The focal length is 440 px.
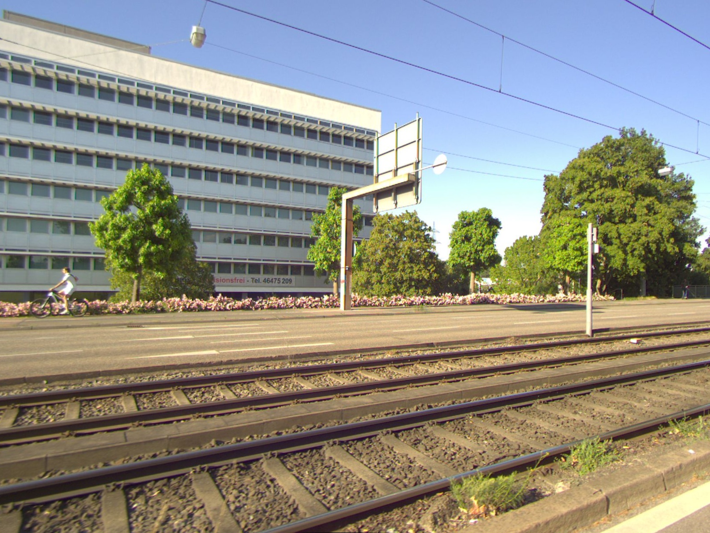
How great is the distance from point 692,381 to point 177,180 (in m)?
49.5

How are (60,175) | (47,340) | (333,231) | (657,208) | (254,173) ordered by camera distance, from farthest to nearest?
(254,173) → (60,175) → (657,208) → (333,231) → (47,340)

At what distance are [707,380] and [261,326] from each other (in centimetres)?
1152

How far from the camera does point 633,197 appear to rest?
39.9 m

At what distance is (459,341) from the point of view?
1126 centimetres

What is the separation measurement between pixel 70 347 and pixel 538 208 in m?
44.4

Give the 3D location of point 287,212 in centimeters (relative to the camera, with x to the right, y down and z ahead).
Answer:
(-853, -660, 5503)

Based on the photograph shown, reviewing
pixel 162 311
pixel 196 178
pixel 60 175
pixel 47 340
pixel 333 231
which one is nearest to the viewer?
pixel 47 340

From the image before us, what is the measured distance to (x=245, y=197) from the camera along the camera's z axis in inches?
2010

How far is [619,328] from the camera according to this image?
586 inches

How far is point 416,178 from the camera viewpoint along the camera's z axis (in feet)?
61.2

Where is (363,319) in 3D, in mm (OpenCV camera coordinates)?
(322, 2024, 17545)

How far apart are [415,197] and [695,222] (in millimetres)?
36727

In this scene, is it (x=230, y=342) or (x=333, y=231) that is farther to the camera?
(x=333, y=231)

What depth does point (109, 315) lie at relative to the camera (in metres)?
16.7

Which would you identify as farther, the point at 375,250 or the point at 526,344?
the point at 375,250

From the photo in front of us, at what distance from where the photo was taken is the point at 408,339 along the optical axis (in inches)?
464

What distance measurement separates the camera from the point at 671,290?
45.3 m

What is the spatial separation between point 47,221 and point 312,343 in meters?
43.4

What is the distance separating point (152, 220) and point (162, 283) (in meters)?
16.9

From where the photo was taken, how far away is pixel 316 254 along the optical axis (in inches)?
1005

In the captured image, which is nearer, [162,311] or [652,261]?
[162,311]

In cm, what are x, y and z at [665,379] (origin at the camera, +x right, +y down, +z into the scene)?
(546, 191, 782)
